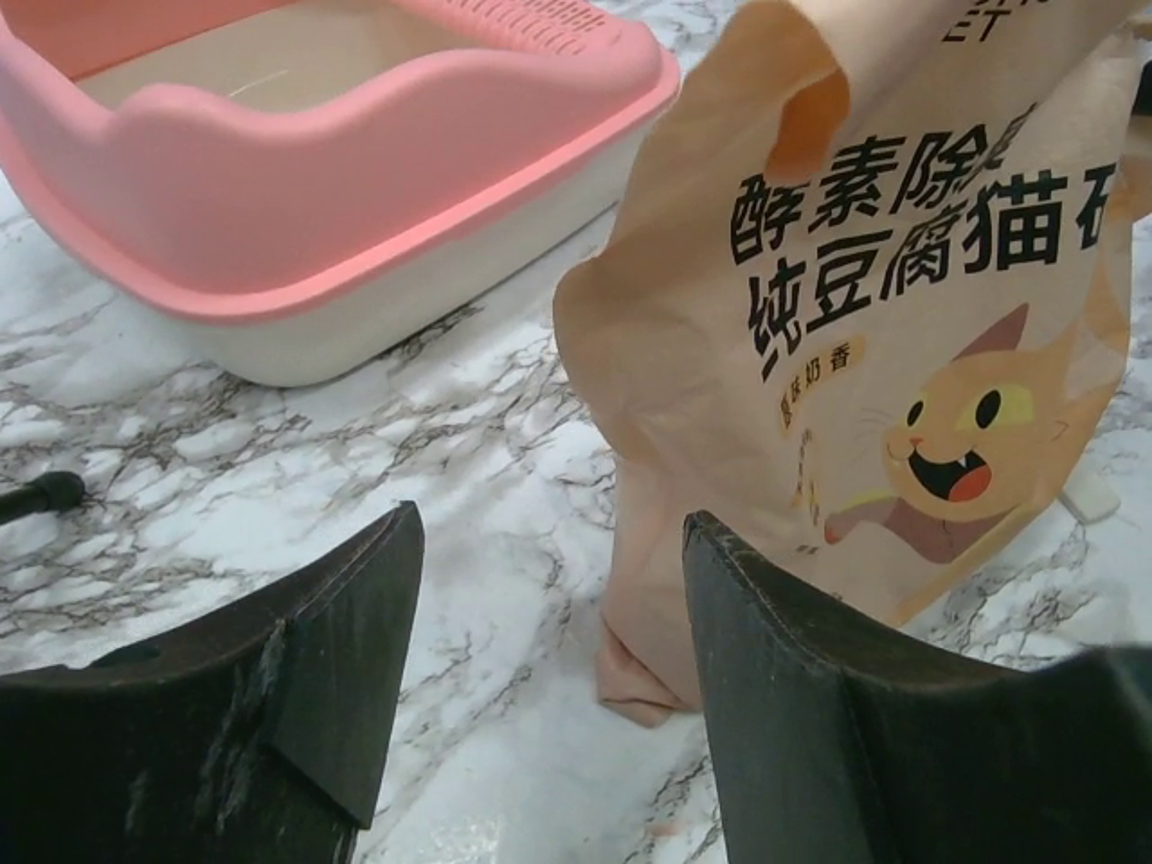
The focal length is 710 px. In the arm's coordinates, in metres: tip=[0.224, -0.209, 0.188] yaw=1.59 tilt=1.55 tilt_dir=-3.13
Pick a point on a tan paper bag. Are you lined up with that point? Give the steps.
Tan paper bag: pixel (841, 337)
Going straight down, the gripper lands at: (555, 753)
Offset right in the image ≈ 0.082 m
Offset up in the image ≈ 0.071 m
Image right, in the arm's axes = (cos(yaw), sin(yaw)) = (cos(1.59), sin(1.59)) = (-0.019, 1.000)
Image up, in the arm's axes = (-sin(yaw), cos(yaw)) = (-1.000, -0.019)
Move = offset right × image right + offset up × image up = 0.082 × (-0.019, 1.000) + 0.071 × (-1.000, -0.019) = (-0.073, 0.081) m
Goal = tip + move = (0.224, -0.209) + (-0.073, 0.081) = (0.151, -0.128) m
Distance to move = √((-0.073)² + 0.081²) = 0.109 m
Lined up (within 0.02 m)? 0.109 ≥ 0.02, so no
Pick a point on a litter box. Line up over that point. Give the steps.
Litter box: pixel (306, 175)
Going straight down, the gripper lands at: (555, 753)
Offset right in the image ≈ -0.107 m
Offset up in the image ≈ 0.193 m
Image right, in the arm's axes = (cos(yaw), sin(yaw)) = (cos(1.59), sin(1.59)) = (-0.019, 1.000)
Image up, in the arm's axes = (-sin(yaw), cos(yaw)) = (-1.000, -0.019)
Move = offset right × image right + offset up × image up = -0.107 × (-0.019, 1.000) + 0.193 × (-1.000, -0.019) = (-0.191, -0.111) m
Goal = tip + move = (0.224, -0.209) + (-0.191, -0.111) = (0.033, -0.320) m
Distance to move = √((-0.191)² + (-0.111)²) = 0.221 m
Lined up already (within 0.02 m)? 0.221 ≥ 0.02, so no
